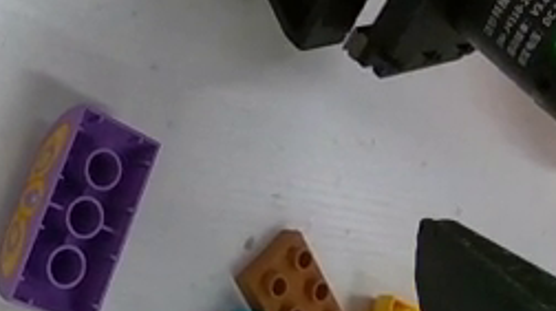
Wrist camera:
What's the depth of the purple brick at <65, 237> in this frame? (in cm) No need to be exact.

It's 27 centimeters away.

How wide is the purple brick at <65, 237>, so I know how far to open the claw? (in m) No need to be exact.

It's about 0.04 meters across.

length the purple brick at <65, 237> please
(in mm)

Looks like 63 millimeters.

